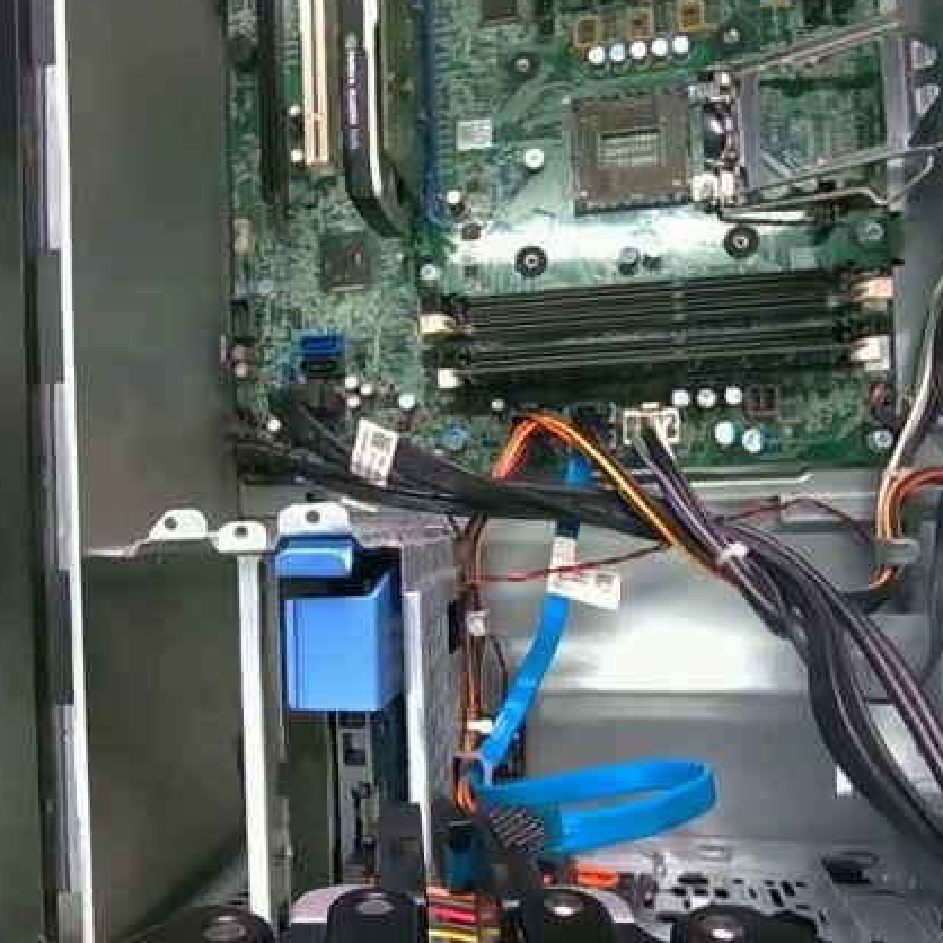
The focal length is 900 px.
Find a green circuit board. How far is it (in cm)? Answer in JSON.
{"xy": [522, 125], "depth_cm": 34.0}
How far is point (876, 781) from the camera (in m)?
0.212
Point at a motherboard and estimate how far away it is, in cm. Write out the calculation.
Pixel: (587, 186)
Opposite edges: (233, 209), (892, 209)
Size in the image = 892 − 233 = 659 px
Actual size ≈ 24.6 cm
Distance from the camera = focal length × actual size ÷ size in the image = 900 × 24.6 ÷ 659 = 33.6 cm
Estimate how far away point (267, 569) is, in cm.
21.9
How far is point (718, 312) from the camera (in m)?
0.315
